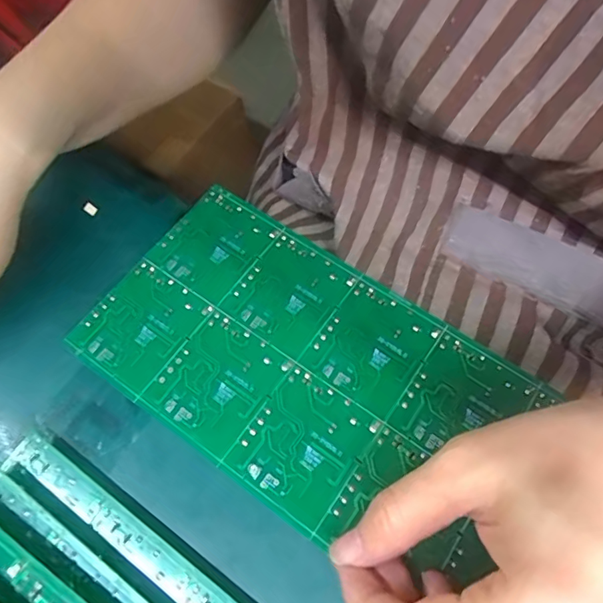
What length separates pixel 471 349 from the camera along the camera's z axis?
0.709ft

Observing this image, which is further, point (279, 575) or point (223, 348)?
point (223, 348)

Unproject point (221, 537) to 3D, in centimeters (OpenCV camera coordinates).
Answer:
(-3.2, 9.5, 19.6)

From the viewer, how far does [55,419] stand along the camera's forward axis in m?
0.218

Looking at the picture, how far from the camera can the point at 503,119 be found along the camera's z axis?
190mm

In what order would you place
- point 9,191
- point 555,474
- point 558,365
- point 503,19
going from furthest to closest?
point 558,365 > point 9,191 > point 503,19 > point 555,474

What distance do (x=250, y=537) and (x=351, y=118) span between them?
0.746 ft

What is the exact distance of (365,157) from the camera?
29.2 cm

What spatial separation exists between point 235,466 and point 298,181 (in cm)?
17.7

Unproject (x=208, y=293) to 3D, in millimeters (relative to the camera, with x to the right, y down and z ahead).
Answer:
(-44, -4, 230)

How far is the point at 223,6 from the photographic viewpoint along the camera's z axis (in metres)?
0.307

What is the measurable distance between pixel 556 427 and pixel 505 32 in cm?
14.3

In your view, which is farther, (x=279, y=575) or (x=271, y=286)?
(x=271, y=286)

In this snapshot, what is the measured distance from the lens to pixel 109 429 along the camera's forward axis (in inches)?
8.50

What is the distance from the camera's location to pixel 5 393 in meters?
0.226

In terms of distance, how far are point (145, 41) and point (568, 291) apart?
0.850ft

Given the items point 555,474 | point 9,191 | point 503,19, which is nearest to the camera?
point 555,474

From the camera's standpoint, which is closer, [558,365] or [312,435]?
[312,435]

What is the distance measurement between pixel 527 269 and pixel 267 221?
140 millimetres

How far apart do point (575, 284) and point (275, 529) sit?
0.624 ft

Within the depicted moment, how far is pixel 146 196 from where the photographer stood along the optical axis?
0.870ft

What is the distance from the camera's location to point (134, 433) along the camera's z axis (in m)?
0.214

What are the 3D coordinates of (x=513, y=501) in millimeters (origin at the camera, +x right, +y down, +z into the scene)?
(61, 58, 139)
